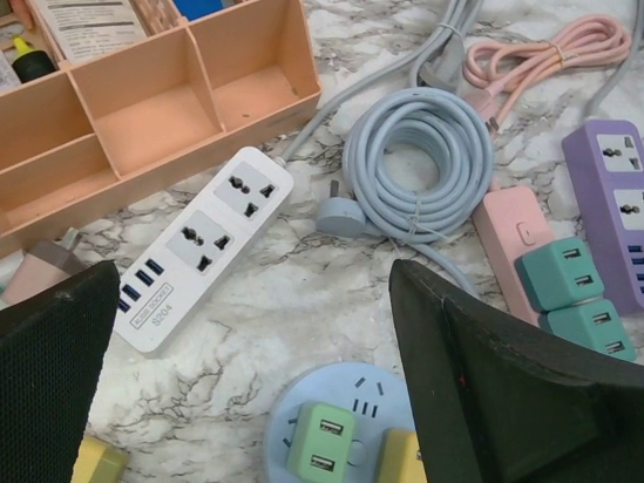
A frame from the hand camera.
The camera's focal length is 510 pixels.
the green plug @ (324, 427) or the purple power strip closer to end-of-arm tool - The green plug.
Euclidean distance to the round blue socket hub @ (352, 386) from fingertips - 0.204 m.
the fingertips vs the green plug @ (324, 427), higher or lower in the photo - Higher.
